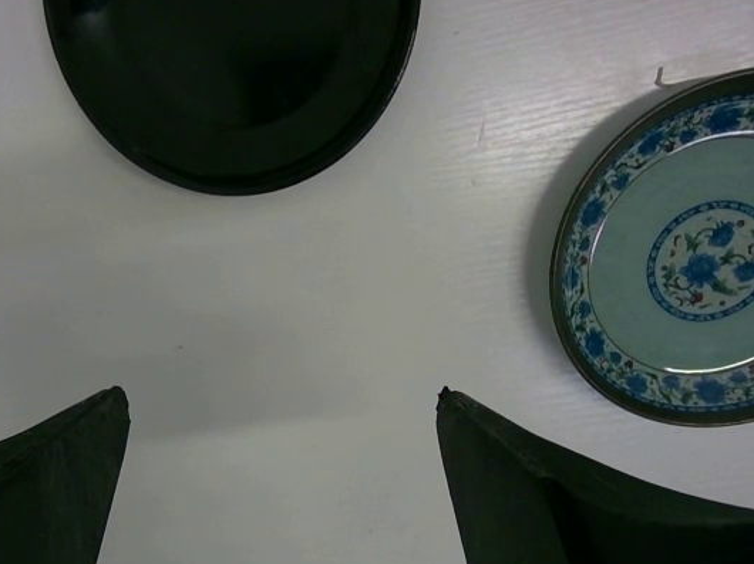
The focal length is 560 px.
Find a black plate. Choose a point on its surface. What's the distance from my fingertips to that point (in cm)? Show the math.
Where the fingertips would meet: at (280, 404), depth ≈ 14.9 cm
Black plate: at (231, 78), depth ≈ 23.3 cm
Ahead = object depth − fingertip depth = 23.3 − 14.9 = 8.4 cm
Right of the fingertips ≈ -2.4 cm
Down from the fingertips ≈ -12.6 cm
Straight-line distance = √(ahead² + right² + down²) = √(8.4² + (-2.4)² + (-12.6)²) = 15.3 cm
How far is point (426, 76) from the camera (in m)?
0.234
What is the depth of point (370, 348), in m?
0.273
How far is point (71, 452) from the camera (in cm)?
11.4
